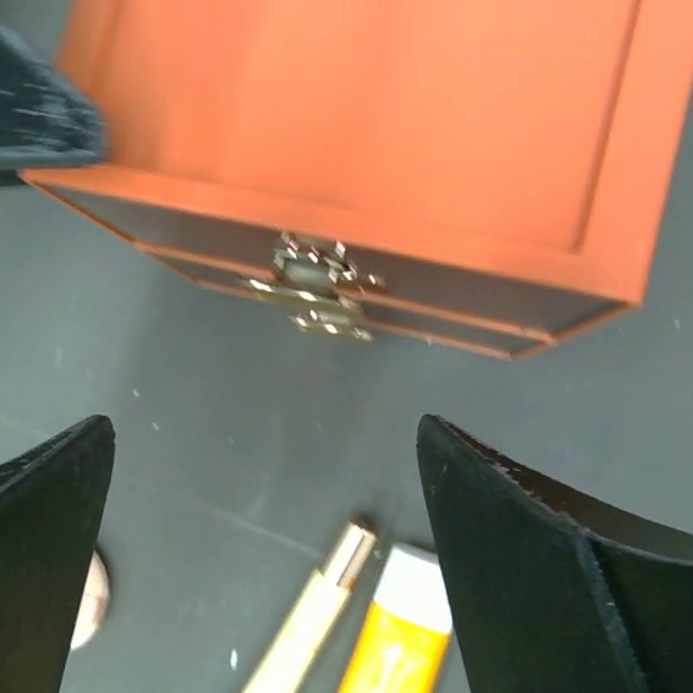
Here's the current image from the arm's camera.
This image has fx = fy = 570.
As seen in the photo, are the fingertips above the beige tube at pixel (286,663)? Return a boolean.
True
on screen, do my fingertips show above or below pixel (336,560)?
Above
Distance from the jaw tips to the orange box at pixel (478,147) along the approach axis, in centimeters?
Approx. 4.5 cm
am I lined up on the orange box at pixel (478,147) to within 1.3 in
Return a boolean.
False
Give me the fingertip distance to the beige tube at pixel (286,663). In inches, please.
Approx. 6.7 in
